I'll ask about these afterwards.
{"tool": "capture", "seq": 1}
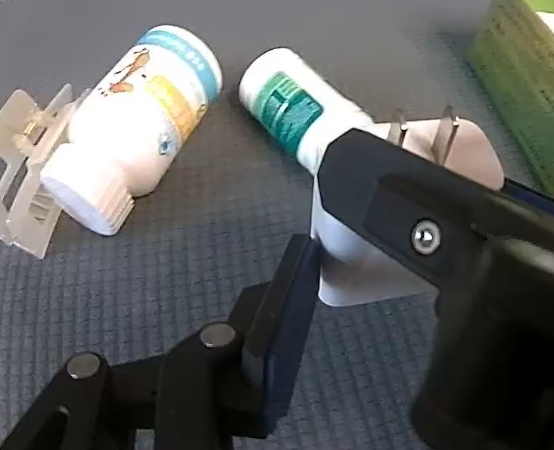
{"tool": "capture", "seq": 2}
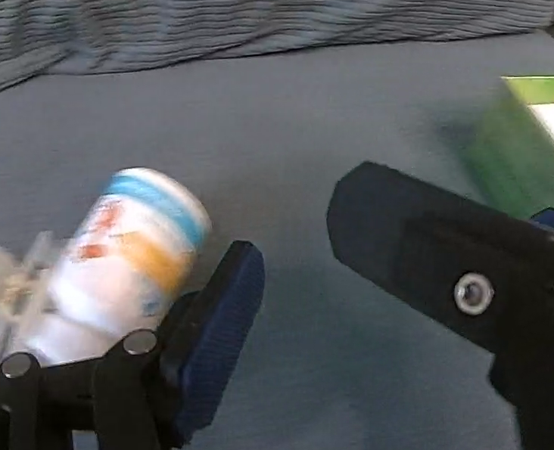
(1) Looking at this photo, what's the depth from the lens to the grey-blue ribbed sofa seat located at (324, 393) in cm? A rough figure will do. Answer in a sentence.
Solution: The camera is 20 cm from the grey-blue ribbed sofa seat located at (324, 393).
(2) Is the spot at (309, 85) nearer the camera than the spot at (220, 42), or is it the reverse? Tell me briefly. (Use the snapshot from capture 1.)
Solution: Closer: the spot at (309, 85)
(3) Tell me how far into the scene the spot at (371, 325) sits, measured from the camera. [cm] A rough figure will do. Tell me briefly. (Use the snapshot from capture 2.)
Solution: Close to 22 cm.
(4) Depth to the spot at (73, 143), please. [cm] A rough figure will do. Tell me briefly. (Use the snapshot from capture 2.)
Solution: I'd say 29 cm.
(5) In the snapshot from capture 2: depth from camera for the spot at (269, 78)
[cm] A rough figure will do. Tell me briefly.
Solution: Its depth is about 33 cm.
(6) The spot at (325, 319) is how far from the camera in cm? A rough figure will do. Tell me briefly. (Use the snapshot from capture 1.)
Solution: Around 19 cm.
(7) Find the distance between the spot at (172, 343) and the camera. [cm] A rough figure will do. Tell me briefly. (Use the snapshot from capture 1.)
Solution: That's 18 cm.
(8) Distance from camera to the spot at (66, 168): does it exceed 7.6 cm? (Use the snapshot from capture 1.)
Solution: Yep.
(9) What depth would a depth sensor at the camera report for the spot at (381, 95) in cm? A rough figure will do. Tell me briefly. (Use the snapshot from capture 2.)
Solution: I'd say 32 cm.
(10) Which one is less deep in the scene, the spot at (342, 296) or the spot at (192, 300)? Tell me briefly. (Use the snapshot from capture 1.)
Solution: I'd say the spot at (342, 296).
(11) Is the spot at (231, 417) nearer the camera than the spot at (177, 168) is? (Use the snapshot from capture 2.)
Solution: Yep.
